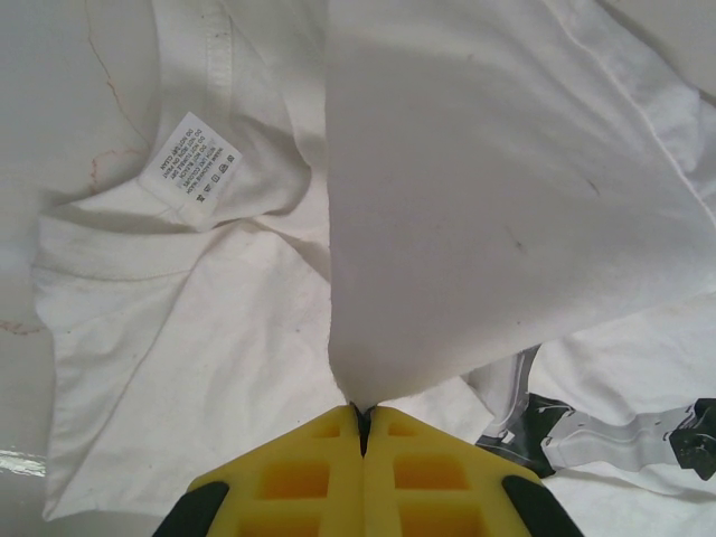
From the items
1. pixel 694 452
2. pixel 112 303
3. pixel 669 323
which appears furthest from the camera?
pixel 694 452

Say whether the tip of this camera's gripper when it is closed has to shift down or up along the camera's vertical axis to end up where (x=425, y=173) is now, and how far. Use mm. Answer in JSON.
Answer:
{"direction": "up", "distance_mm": 78}

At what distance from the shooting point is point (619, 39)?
203 mm

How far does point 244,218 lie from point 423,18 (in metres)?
0.120

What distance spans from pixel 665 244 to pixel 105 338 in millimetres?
292

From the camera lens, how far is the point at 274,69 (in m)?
0.192

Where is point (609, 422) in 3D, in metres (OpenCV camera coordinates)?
(0.159, 0.098, 0.276)

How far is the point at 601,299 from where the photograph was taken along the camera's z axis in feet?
0.743

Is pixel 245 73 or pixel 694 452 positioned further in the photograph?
pixel 694 452

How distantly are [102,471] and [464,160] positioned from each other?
0.844 ft

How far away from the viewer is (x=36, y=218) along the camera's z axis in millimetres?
199

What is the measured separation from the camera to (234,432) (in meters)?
0.246

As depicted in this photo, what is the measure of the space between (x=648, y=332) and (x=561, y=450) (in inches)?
3.59

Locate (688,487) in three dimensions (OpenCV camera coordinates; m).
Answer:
(0.229, 0.152, 0.302)

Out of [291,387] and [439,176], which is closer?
[439,176]

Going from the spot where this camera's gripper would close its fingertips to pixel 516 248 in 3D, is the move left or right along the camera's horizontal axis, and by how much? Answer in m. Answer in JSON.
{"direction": "right", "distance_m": 0.075}

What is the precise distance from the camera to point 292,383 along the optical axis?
241 millimetres

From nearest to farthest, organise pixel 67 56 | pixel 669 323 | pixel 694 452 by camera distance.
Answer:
pixel 67 56 → pixel 669 323 → pixel 694 452

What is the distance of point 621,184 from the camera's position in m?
0.222

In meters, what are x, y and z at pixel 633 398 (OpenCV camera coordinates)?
(0.172, 0.082, 0.273)

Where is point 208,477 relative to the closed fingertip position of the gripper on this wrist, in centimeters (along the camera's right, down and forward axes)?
(-2.4, -0.4, -2.9)

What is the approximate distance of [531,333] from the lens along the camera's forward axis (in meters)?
0.220

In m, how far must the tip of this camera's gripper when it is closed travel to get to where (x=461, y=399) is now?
0.179

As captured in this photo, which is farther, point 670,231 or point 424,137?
point 670,231

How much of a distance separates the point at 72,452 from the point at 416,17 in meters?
0.283

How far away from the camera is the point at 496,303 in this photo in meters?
0.207

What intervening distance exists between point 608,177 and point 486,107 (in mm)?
74
